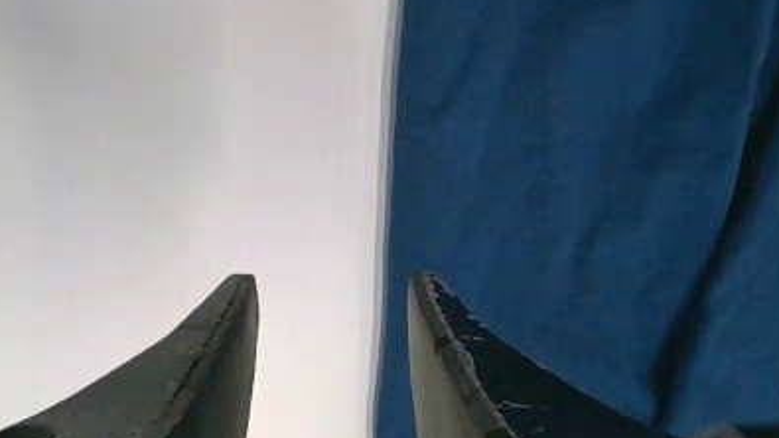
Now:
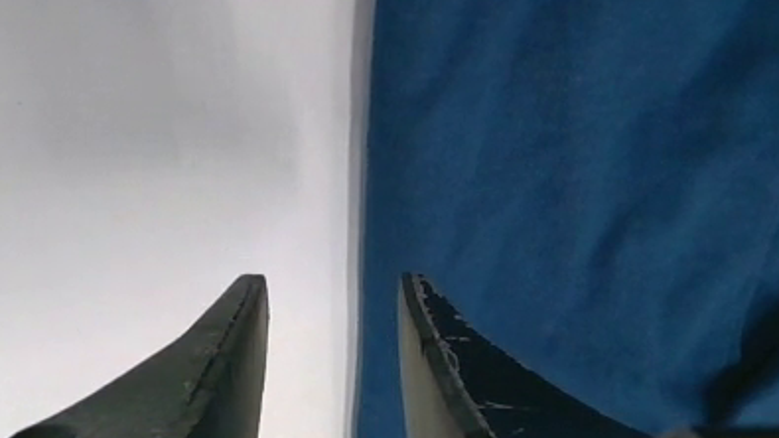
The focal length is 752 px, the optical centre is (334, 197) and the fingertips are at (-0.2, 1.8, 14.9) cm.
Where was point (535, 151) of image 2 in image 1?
[524, 159]
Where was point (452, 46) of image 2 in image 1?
[458, 70]
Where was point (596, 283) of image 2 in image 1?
[578, 277]
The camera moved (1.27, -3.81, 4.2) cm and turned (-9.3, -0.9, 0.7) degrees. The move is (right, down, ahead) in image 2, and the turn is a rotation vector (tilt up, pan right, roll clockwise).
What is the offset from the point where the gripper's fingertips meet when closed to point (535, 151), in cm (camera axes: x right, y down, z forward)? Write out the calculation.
Match in image 1: (524, 159)
Lens distortion: small
Corrected for the turn = (524, 159) rotated by (9.3, 0.9, -0.7) degrees = (540, 32)
Parallax in y = 32 - 151 = -119 px
Pixels from centre = 32 - 197 = -165 px
Depth = (focal length * move down - pixels from centre * move ahead) / parallax = (752 * (-3.81) - (-165) * 4.2) / (-119) = (-2865.12 - (-693)) / (-119) = -2172.12 / (-119) = 18.3 cm
Right of the camera = (x - centre x) * depth / focal length = (535 - 334) * 18.3 / 752 = 4.9 cm
Down from the camera = (y - centre y) * depth / focal length = (151 - 197) * 18.3 / 752 = -1.1 cm
Offset = (right, down, depth) - fingertips = (4.9, -1.1, 18.3) - (-0.2, 1.8, 14.9) = (5.1, -2.9, 3.4) cm
Between the fingers? no
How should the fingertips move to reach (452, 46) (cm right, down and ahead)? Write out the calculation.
Match in image 1: (458, 70)
Lens distortion: small
Corrected for the turn = (458, 70) rotated by (9.3, 0.9, -0.7) degrees = (473, -62)
Parallax in y = -62 - 46 = -108 px
Pixels from centre = -62 - 197 = -259 px
Depth = (focal length * move down - pixels from centre * move ahead) / parallax = (752 * (-3.81) - (-259) * 4.2) / (-108) = (-2865.12 - (-1087.8)) / (-108) = -1777.32 / (-108) = 16.5 cm
Right of the camera = (x - centre x) * depth / focal length = (452 - 334) * 16.5 / 752 = 2.6 cm
Down from the camera = (y - centre y) * depth / focal length = (46 - 197) * 16.5 / 752 = -3.3 cm
Offset = (right, down, depth) - fingertips = (2.6, -3.3, 16.5) - (-0.2, 1.8, 14.9) = (2.8, -5.1, 1.6) cm
Between the fingers? no
